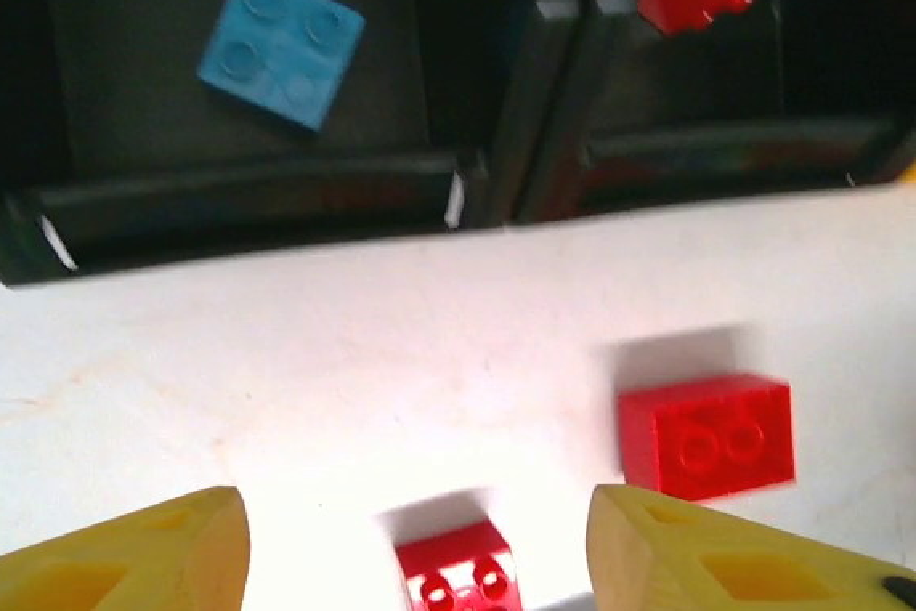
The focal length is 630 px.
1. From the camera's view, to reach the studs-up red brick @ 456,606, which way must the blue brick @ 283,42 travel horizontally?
Right.
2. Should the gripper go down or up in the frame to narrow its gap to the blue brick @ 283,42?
Up.
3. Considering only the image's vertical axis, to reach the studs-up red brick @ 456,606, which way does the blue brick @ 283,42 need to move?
Down.
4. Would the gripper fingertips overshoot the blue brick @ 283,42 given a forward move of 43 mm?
No.
